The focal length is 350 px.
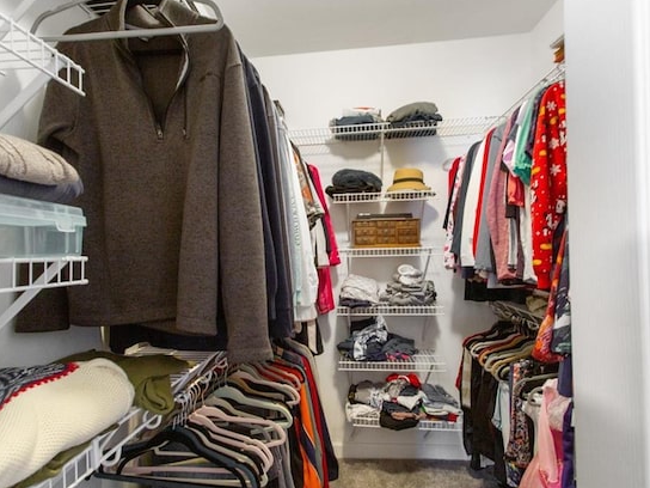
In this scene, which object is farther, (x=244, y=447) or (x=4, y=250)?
(x=244, y=447)

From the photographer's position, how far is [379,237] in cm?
205

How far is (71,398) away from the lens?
54 centimetres

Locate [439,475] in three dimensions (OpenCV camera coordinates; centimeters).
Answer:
(65, 133, 201)

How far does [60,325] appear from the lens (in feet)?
2.59

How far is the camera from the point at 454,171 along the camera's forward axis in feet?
6.74

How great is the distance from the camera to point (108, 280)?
0.81 metres

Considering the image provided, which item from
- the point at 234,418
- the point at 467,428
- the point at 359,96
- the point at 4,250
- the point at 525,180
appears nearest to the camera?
the point at 4,250

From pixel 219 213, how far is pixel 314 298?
2.05 ft

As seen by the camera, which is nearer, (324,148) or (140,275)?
(140,275)

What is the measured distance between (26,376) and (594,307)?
84 centimetres

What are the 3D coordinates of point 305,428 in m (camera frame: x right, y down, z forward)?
(-0.08, 0.69, 1.31)

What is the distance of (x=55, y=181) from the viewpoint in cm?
48

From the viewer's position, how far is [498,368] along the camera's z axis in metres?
1.63

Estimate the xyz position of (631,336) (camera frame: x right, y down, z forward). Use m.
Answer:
(0.30, 0.09, 0.34)

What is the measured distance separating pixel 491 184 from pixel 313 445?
1.25 m

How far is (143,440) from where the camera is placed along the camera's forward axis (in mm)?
893

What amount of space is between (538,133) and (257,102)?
2.95 feet

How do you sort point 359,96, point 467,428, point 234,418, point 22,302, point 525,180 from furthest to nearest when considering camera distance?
point 359,96 → point 467,428 → point 525,180 → point 234,418 → point 22,302

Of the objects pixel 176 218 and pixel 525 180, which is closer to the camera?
pixel 176 218

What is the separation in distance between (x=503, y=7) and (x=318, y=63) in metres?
1.08

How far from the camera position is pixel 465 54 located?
220cm

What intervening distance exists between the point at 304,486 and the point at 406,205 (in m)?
1.62
